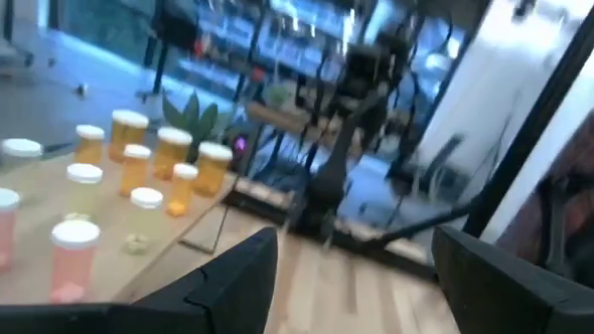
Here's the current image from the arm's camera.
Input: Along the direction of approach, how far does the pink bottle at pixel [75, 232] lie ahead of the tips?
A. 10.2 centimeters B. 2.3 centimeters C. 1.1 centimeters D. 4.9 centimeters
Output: A
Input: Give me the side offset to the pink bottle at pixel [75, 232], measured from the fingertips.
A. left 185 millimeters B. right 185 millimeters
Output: A
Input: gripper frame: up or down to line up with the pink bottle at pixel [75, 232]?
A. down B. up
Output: A
